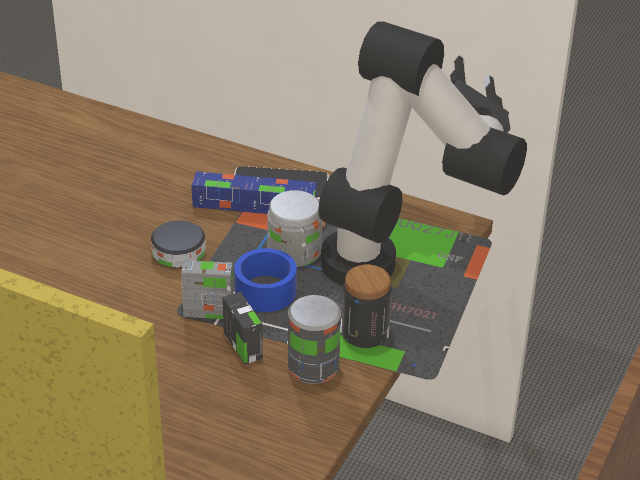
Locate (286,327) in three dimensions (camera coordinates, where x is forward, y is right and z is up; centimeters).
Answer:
(206.6, -5.0, -13.1)

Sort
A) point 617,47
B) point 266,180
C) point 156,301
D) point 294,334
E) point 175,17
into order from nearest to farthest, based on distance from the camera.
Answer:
point 294,334, point 156,301, point 266,180, point 175,17, point 617,47

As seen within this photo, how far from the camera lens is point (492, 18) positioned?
2.404m

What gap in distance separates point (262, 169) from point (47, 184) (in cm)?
36.4

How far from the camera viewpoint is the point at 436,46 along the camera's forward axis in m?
2.021

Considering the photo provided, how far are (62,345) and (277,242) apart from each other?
92.7 cm

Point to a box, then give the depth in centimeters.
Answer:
(242, 328), 196.2 centimeters

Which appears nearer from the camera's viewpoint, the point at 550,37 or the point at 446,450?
the point at 550,37

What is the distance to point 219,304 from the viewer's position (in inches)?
81.08

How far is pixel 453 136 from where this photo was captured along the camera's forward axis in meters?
2.038

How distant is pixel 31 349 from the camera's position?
126.6 cm

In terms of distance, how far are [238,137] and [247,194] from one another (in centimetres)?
59.3

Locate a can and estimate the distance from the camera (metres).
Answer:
(314, 339), 1.916 metres

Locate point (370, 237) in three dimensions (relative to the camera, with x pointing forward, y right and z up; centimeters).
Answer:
(207.4, 7.6, 0.4)

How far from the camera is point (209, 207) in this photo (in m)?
2.287

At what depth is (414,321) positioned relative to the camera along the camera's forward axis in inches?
81.95

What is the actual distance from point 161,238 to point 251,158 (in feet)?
0.987

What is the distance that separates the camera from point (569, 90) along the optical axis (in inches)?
160.91

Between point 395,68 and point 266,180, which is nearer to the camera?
point 395,68
